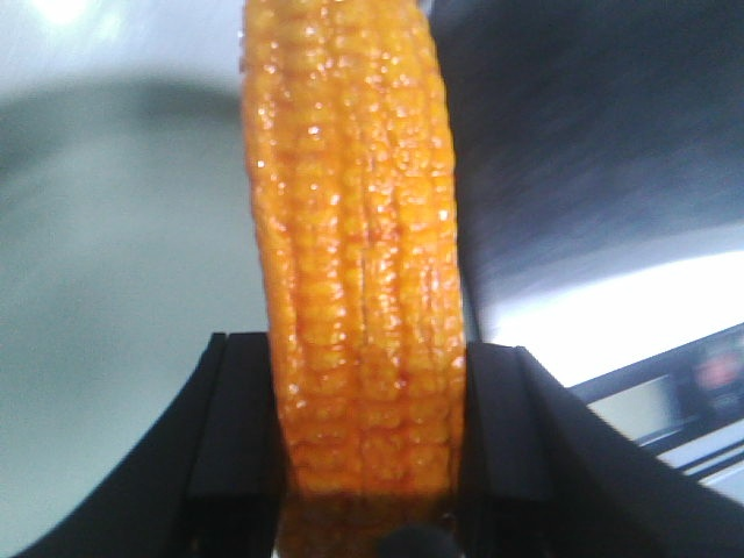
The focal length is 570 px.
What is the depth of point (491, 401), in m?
0.09
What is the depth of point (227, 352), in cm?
10.4
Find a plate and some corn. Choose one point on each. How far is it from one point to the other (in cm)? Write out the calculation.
Plate: at (106, 292), depth ≈ 18.2 cm
Corn: at (362, 267), depth ≈ 9.2 cm
Difference in the image plane ≈ 8.3 cm
Depth difference = 18.2 − 9.2 = 9.0 cm
Straight-line distance = √(difference in the image plane² + depth difference²) = √(8.3² + 9.0²) = 12.2 cm
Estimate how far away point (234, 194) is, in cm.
19.0
